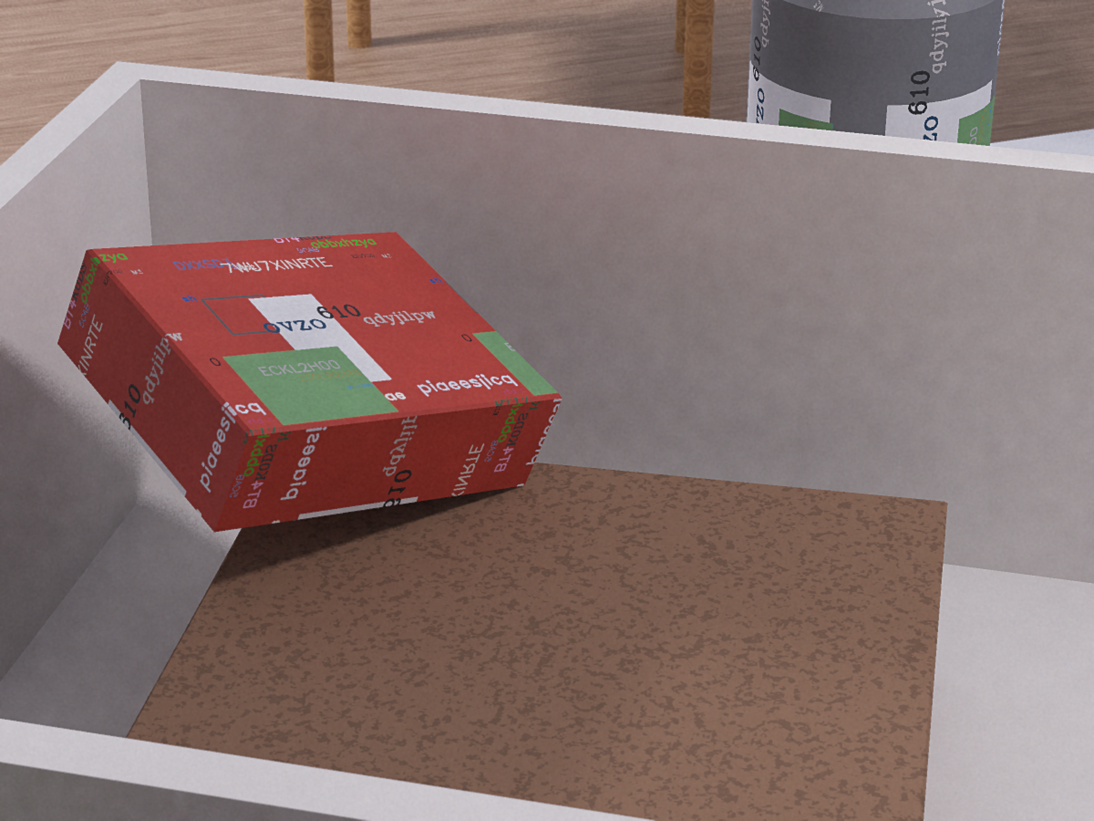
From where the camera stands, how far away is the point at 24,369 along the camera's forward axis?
24.29 inches

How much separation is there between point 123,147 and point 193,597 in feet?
0.394

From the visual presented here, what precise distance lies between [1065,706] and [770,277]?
132 millimetres

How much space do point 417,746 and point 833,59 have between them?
25.9 centimetres

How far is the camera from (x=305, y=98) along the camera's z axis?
0.659 metres

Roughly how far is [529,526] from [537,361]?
0.306 ft

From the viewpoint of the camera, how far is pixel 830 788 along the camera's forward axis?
0.506 metres

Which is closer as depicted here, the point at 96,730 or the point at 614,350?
the point at 96,730

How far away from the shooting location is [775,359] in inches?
26.04

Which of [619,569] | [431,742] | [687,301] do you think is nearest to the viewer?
[431,742]

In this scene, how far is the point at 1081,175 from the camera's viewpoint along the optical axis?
2.027ft

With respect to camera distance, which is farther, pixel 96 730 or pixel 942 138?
pixel 942 138

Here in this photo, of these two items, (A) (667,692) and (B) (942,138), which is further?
(B) (942,138)

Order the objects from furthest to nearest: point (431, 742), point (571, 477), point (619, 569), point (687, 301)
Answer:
point (687, 301) > point (571, 477) > point (619, 569) > point (431, 742)

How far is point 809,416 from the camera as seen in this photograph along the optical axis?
66.7 centimetres

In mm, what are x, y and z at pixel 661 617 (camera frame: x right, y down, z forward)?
(26, 46, 561)

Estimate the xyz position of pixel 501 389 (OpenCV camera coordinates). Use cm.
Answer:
(-1.1, -0.5, 59.0)

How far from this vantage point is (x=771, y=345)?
2.164 ft

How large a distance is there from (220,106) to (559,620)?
0.188 meters

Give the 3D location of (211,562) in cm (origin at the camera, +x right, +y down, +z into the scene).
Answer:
(-9.0, 4.1, 67.6)

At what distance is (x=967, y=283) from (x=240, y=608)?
20.6 centimetres

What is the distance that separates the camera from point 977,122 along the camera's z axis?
706 millimetres

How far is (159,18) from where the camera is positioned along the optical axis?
2990 millimetres
